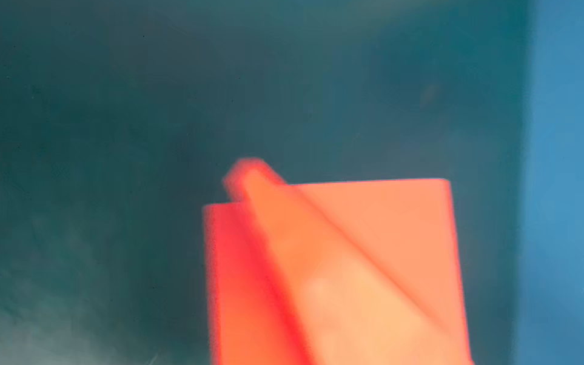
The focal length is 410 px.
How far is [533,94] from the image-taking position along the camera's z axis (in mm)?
588

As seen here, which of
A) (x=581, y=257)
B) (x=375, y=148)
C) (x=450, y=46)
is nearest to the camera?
(x=375, y=148)

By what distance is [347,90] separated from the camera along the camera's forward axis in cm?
29.4

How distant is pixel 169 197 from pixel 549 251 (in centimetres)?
56.6

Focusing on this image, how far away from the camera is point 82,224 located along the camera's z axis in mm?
170

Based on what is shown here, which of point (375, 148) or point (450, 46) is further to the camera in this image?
point (450, 46)

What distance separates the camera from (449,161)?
1.353ft

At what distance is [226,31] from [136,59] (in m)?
0.054

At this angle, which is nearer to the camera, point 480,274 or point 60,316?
point 60,316

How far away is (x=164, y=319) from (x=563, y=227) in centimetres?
56.6

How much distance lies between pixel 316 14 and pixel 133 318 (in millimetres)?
202

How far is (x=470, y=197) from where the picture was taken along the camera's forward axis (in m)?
0.453

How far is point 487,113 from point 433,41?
144 millimetres

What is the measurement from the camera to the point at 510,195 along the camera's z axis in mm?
545

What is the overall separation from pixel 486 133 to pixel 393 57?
20.5cm

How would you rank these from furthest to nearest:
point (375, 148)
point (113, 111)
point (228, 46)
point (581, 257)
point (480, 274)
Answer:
point (581, 257), point (480, 274), point (375, 148), point (228, 46), point (113, 111)

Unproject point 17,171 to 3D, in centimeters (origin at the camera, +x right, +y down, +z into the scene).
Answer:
(-10.5, -0.4, 15.3)

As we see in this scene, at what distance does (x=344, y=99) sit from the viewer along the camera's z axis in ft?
0.957

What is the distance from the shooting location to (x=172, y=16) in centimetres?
19.8

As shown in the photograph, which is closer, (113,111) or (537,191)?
(113,111)

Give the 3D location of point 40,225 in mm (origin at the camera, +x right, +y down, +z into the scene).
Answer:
(-101, 16, 159)

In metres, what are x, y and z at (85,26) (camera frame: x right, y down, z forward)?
(-0.086, -0.060, 0.170)

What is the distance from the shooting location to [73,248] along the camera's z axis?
0.168 m
